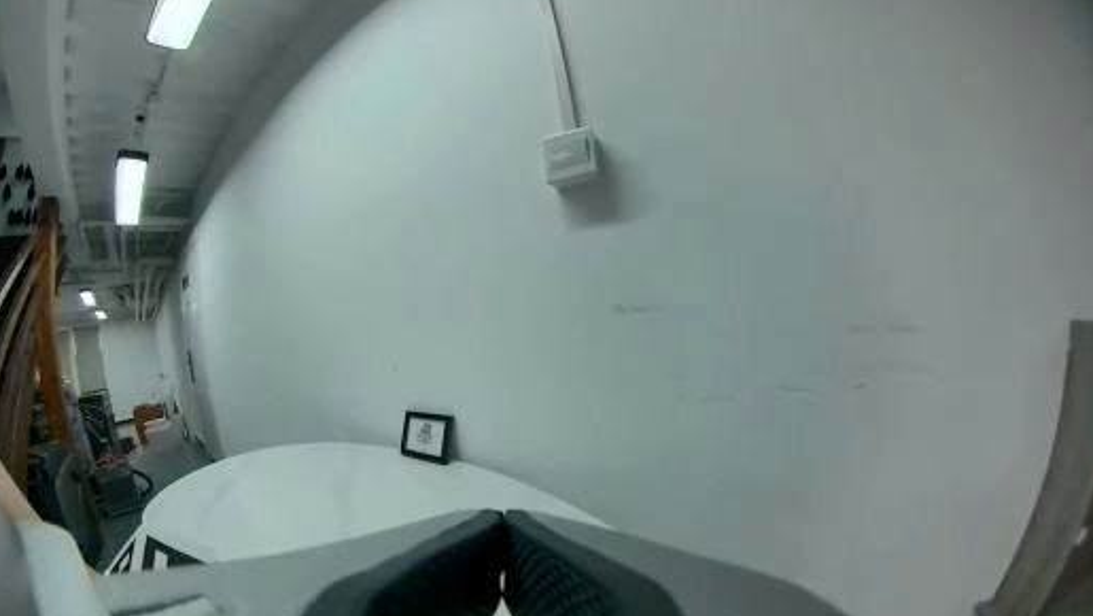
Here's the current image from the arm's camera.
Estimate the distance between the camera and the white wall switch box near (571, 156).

About 484 mm.

